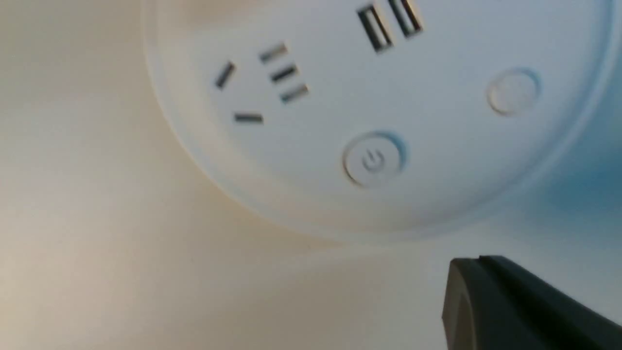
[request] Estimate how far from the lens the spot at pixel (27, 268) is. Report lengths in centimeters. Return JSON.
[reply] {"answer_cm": 12.8}
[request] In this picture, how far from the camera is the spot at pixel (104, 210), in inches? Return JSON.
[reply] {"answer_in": 5.0}
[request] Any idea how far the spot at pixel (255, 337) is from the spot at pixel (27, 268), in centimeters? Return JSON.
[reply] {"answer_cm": 6.9}
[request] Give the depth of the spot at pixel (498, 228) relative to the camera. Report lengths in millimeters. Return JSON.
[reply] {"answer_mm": 130}
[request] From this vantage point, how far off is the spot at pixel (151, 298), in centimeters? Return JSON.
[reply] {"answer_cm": 12.9}
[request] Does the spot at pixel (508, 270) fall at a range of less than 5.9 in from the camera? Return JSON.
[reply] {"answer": true}
